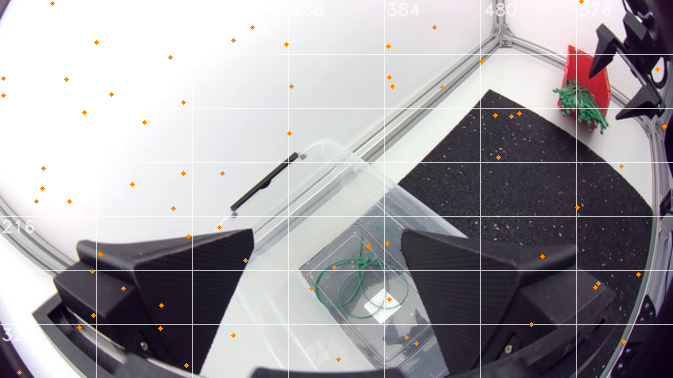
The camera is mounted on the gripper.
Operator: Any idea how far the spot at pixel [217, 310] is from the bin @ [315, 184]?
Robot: Looks like 0.389 metres.
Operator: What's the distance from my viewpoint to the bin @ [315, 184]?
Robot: It's 0.459 metres away.
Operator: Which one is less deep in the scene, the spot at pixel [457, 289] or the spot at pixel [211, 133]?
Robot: The spot at pixel [457, 289], I think.
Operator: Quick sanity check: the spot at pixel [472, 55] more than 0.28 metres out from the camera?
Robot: yes
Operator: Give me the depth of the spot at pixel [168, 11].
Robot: 0.195 metres or so.
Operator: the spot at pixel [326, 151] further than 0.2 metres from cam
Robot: yes
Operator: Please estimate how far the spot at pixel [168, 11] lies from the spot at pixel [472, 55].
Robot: 0.742 metres
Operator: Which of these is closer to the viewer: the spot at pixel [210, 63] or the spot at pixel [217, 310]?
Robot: The spot at pixel [217, 310], I think.
